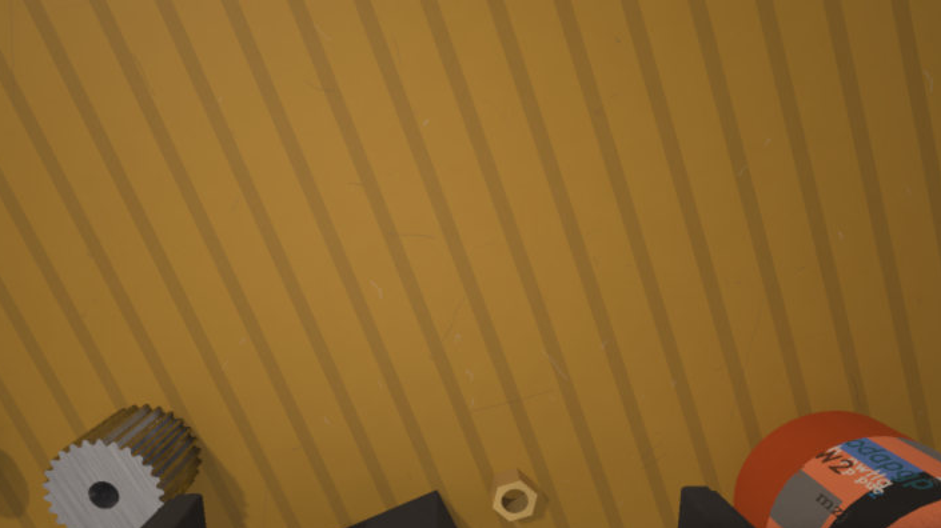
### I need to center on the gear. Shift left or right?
I'm going with left.

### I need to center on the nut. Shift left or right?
I'm going with right.

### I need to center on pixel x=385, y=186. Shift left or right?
I'm going with left.

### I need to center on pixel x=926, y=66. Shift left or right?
I'm going with right.

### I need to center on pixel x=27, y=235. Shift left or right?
I'm going with left.

